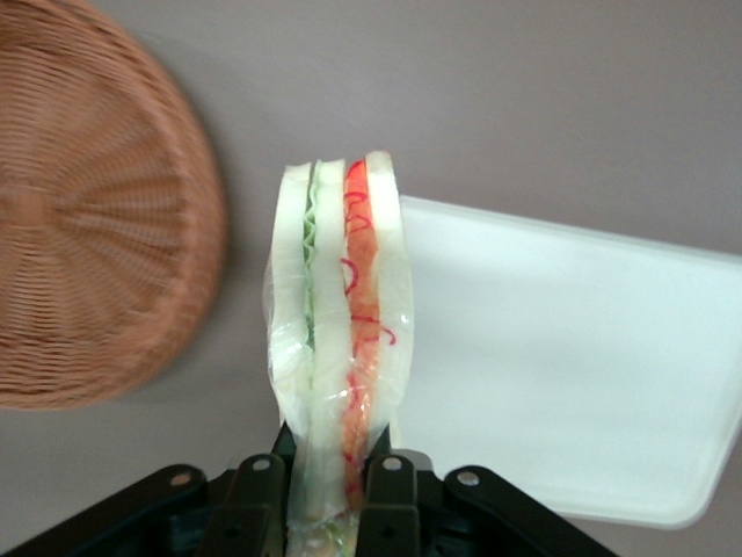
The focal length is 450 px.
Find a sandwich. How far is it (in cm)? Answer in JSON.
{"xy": [341, 337], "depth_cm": 12.8}
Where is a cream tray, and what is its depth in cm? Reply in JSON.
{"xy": [580, 361], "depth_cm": 40.2}
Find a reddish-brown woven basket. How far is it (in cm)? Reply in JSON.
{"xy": [93, 222], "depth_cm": 34.5}
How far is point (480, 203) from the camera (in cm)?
36.7
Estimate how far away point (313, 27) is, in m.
0.330
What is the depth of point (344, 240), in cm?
13.8
